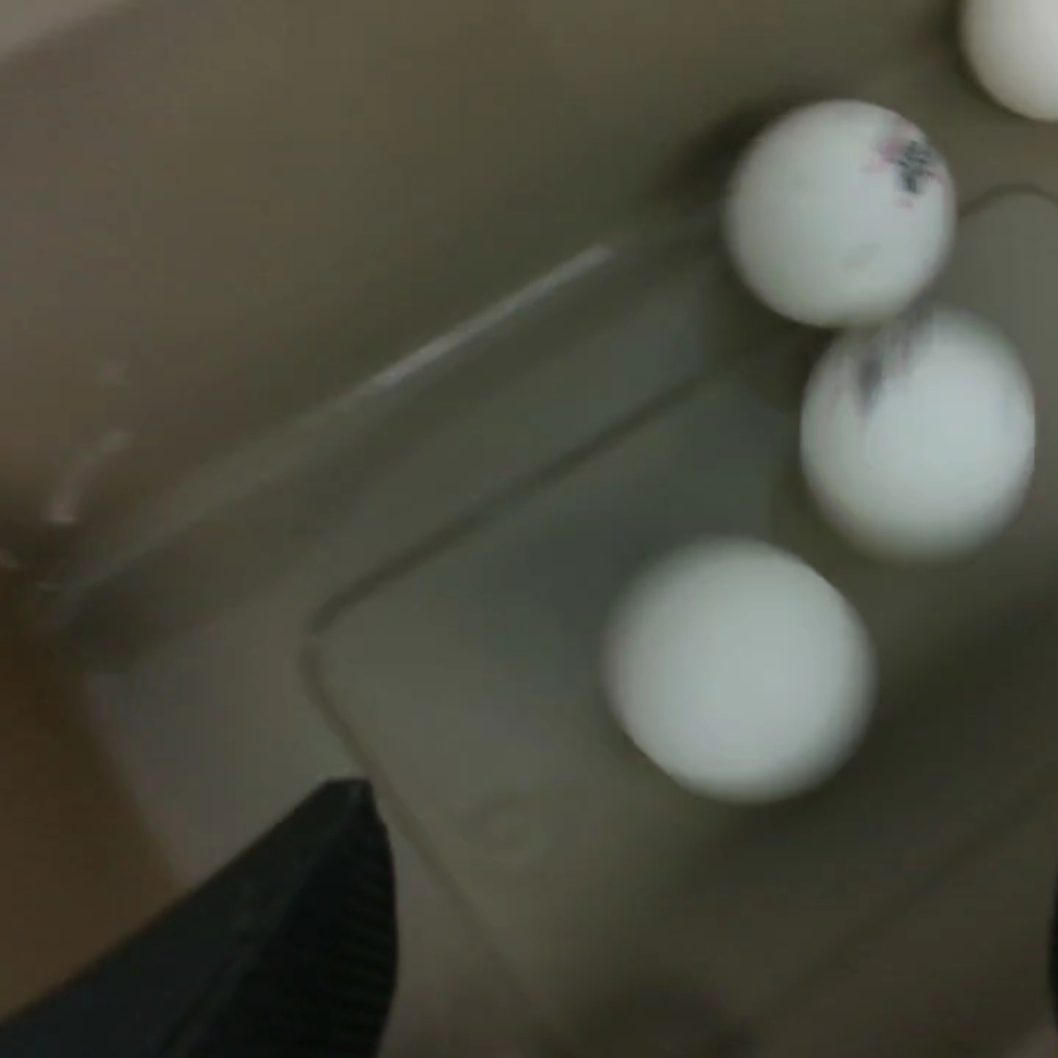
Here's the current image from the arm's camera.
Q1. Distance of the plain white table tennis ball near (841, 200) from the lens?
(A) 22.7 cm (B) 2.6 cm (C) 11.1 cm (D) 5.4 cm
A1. A

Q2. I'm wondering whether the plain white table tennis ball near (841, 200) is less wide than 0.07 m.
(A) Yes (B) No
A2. A

